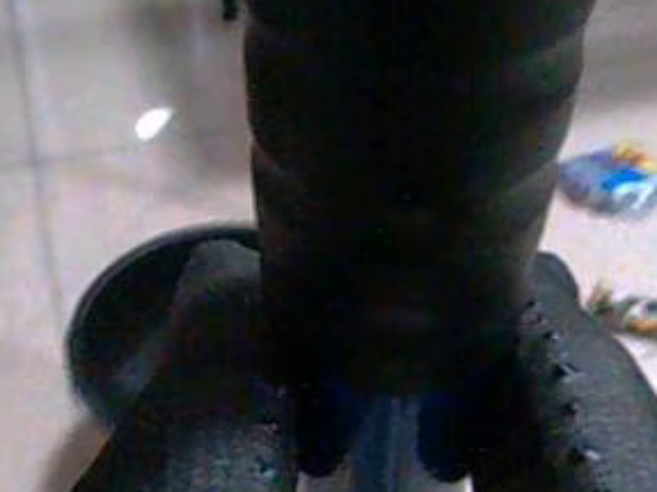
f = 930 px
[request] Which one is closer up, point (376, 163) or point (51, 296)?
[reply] Point (376, 163) is the nearer one.
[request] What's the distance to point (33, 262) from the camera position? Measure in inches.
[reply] Estimated at 42.8 in.
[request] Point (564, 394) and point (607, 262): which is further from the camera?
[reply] The farther one is point (607, 262).
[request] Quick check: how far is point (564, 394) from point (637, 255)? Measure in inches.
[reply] Estimated: 43.4 in.
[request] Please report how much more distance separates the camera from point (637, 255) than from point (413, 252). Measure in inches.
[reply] Just about 41.3 in.
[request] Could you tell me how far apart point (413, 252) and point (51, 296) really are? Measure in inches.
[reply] I get 40.8 in.
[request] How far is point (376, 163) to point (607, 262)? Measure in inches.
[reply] Around 43.2 in, point to point.
